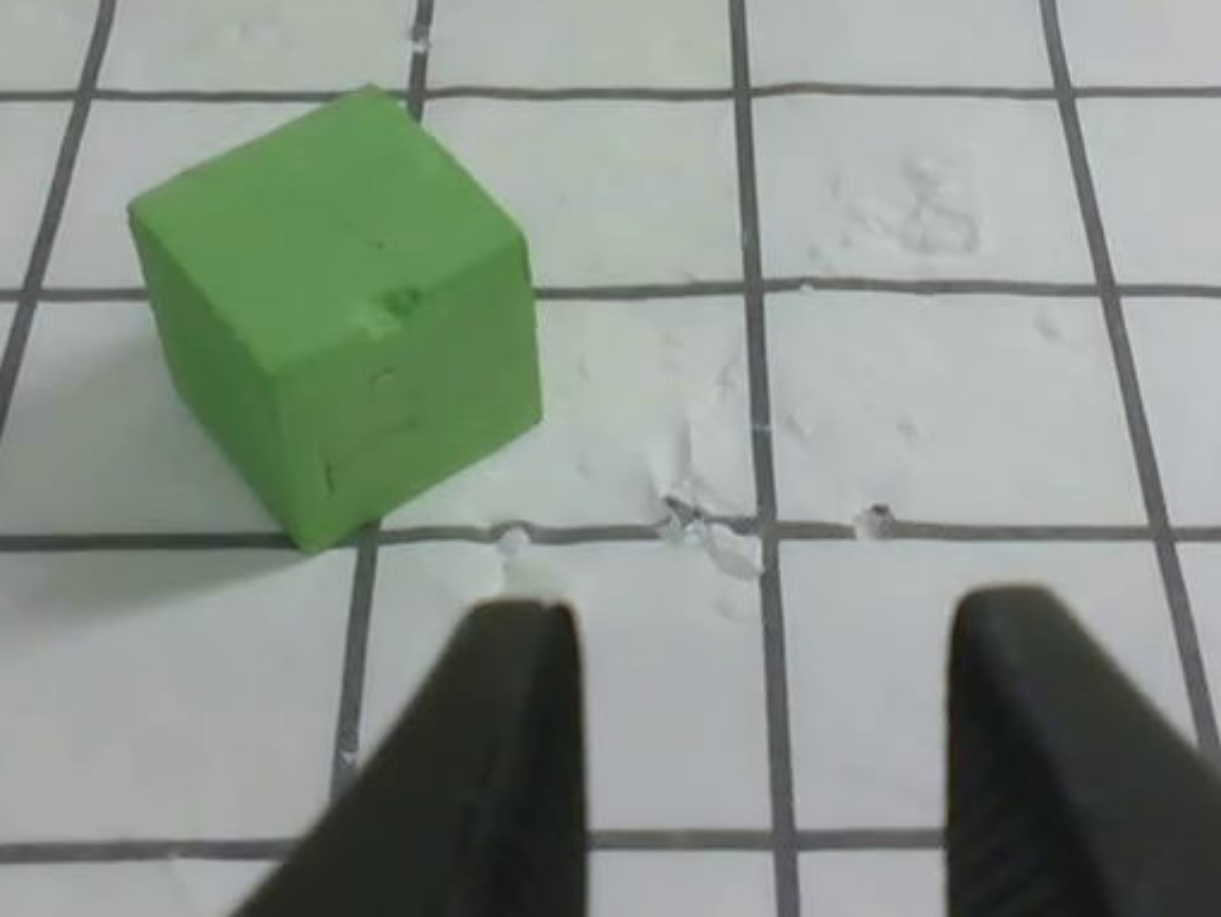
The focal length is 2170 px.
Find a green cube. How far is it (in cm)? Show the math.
Pixel: (333, 254)
Edges: (253, 142), (444, 477)
Apparent span = sqrt((444 - 253)^2 + (477 - 142)^2) = 386 px
Actual span ≈ 4.7 cm
Distance = focal length * actual span / apparent span = 2170 * 4.7 / 386 = 26.4 cm
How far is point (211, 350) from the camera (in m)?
0.251
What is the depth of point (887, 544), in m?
0.262
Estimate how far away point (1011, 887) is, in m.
0.100
